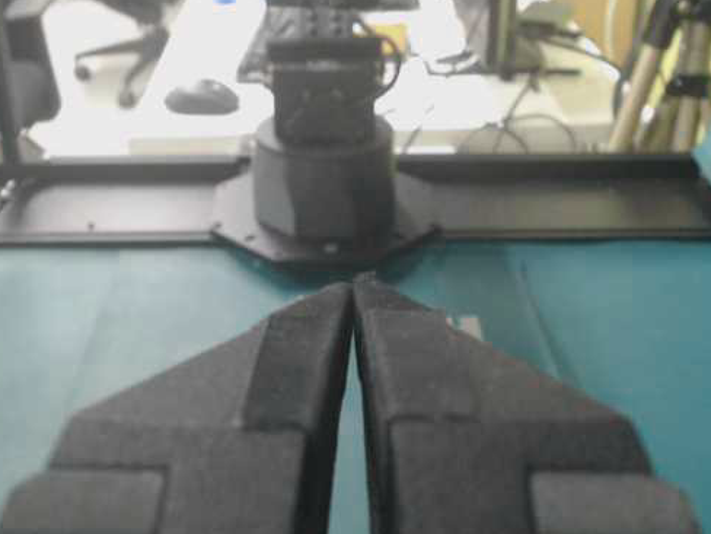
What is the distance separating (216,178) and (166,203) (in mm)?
56

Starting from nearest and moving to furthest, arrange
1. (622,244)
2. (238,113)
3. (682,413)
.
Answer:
(682,413) → (622,244) → (238,113)

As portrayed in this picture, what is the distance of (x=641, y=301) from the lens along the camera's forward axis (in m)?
0.667

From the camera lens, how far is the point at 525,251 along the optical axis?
2.363 ft

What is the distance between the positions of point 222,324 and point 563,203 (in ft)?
1.038

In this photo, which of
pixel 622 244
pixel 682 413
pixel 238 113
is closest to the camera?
pixel 682 413

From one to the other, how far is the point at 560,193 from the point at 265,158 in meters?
0.272

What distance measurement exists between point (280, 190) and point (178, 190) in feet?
0.539

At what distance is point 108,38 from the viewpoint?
2846 mm

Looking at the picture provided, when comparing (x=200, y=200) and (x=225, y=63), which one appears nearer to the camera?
(x=200, y=200)

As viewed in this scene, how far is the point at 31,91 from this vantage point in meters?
1.583

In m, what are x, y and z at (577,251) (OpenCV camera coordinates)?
(0.168, -0.012, 0.724)

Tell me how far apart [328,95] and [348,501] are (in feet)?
0.891

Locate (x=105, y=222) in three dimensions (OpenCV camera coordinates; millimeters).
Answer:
(-199, -36, 751)

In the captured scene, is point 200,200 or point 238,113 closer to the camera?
point 200,200

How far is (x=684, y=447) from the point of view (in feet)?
1.746

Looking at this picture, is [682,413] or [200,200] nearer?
[682,413]

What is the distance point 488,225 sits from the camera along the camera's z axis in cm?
74.9

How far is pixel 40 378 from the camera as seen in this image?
0.581m

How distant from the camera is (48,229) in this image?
2.419 ft

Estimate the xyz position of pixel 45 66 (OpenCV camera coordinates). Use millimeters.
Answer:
(-541, -350, 1644)

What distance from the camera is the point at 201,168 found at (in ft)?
2.674

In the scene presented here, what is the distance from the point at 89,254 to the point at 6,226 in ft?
0.280
